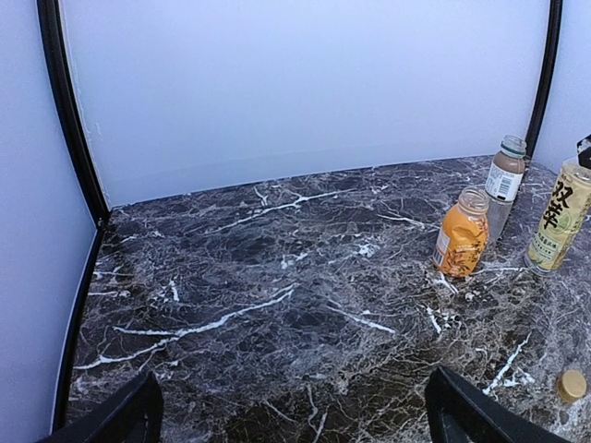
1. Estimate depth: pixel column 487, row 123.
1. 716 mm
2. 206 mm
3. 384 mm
1
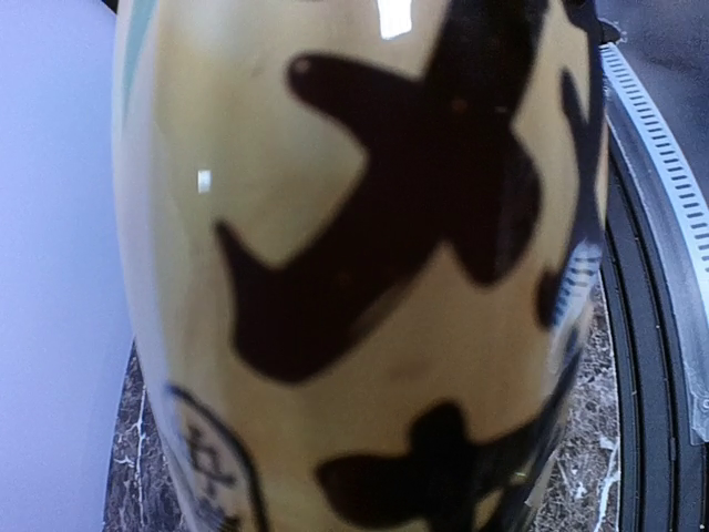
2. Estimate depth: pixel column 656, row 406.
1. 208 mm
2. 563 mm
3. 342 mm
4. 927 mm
1
